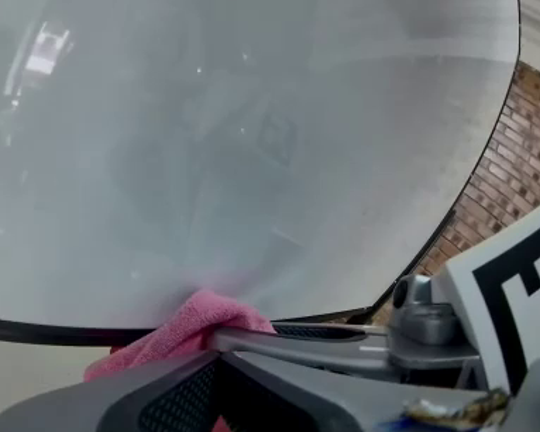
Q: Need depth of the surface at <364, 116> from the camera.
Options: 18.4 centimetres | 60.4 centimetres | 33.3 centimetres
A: 18.4 centimetres
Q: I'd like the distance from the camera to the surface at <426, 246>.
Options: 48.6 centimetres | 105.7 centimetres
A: 48.6 centimetres
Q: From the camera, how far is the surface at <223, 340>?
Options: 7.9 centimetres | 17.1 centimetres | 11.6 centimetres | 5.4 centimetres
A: 11.6 centimetres
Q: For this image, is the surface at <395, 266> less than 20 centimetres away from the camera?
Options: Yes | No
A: No
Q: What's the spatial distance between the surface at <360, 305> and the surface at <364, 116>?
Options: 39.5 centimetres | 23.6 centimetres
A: 39.5 centimetres
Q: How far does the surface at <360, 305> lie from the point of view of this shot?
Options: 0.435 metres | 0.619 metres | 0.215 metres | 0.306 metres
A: 0.435 metres
